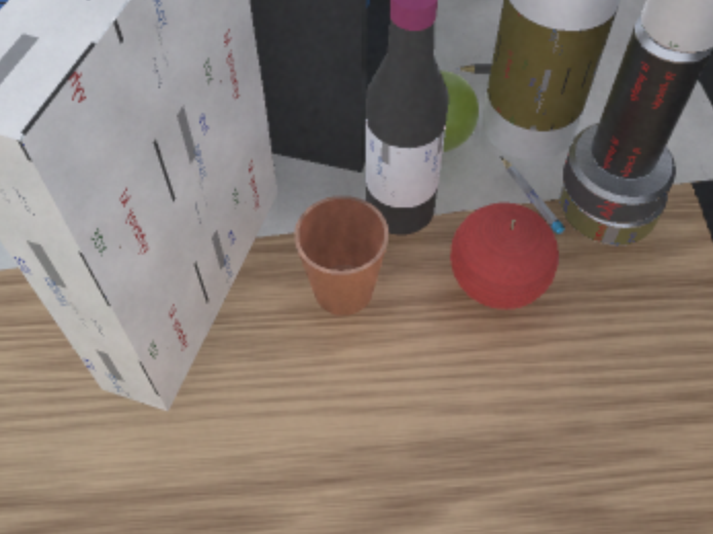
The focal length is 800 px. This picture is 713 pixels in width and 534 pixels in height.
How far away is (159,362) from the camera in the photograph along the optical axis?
550mm

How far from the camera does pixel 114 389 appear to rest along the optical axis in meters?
0.593

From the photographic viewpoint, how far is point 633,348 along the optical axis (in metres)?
0.618

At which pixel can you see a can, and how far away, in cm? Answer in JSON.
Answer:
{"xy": [644, 105], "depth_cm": 54.1}

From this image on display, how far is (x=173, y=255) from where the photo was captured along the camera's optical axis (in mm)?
519

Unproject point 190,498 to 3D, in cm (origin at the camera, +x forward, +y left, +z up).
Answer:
(56.4, 11.3, -15.7)

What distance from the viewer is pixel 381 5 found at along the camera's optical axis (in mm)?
800

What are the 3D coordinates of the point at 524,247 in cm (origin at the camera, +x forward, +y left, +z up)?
(57.8, -12.3, 1.5)

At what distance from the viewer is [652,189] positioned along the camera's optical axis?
0.609 meters

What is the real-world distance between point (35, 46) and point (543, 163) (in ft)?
1.543

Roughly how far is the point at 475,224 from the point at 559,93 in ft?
0.464

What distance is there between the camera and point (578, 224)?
0.662 m

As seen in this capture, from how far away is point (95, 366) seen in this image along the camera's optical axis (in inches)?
22.11
